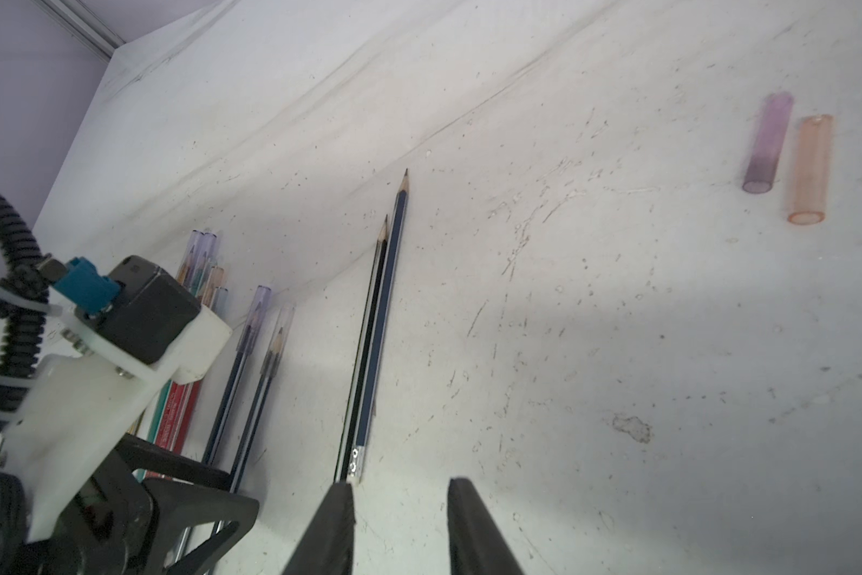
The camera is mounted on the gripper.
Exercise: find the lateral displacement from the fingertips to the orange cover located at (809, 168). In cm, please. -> right by 18.1 cm
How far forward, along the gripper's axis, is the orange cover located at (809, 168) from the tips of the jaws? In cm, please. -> 10.5 cm
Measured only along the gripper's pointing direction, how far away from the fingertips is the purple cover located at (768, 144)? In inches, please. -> 4.7 in
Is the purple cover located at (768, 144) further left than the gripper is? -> no
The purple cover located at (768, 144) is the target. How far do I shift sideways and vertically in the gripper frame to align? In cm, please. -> right by 17.2 cm, up by 6.9 cm
